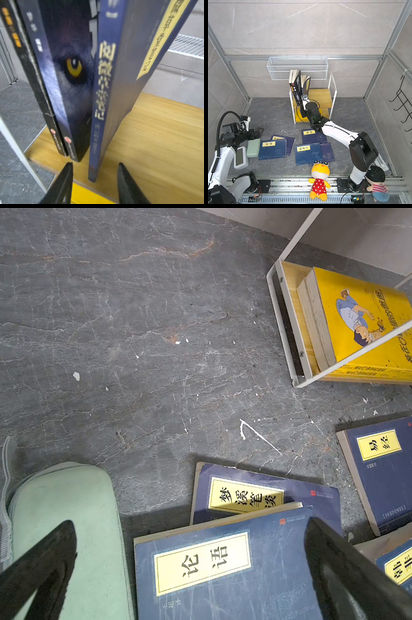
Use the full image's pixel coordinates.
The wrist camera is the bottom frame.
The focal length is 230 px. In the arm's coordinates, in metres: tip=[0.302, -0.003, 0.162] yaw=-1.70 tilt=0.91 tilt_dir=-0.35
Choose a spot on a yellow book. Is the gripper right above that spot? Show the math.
Yellow book: pixel (369, 322)
Going straight down, the gripper lands at: (148, 522)
Gap right in the picture ~ 0.308 m
Gap up in the picture ~ 0.253 m
Picture right, in the arm's axes = (cos(yaw), sin(yaw)) = (cos(-1.70), sin(-1.70)) = (-0.129, -0.992)
Picture up, in the arm's axes = (-sin(yaw), cos(yaw)) = (0.992, -0.129)
Move = gap right * picture right + gap up * picture up = 0.308 * (-0.129, -0.992) + 0.253 * (0.992, -0.129) = (0.211, -0.338) m
New position = tip + move = (0.302, -0.003) + (0.211, -0.338) = (0.513, -0.341) m
Distance to move = sqrt(0.211**2 + (-0.338)**2) = 0.398 m
Lined up (within 0.02 m)? 0.398 >= 0.02, so no
